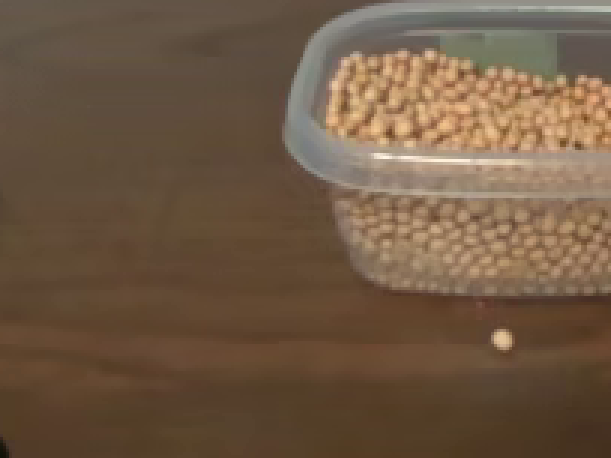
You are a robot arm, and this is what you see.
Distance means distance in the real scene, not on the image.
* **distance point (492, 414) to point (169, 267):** 143 mm
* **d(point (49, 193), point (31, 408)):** 123 mm
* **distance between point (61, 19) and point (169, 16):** 63 mm
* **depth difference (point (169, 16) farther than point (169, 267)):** 179 mm
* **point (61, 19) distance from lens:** 580 mm
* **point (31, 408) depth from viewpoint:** 343 mm
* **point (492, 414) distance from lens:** 311 mm
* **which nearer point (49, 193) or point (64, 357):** point (64, 357)
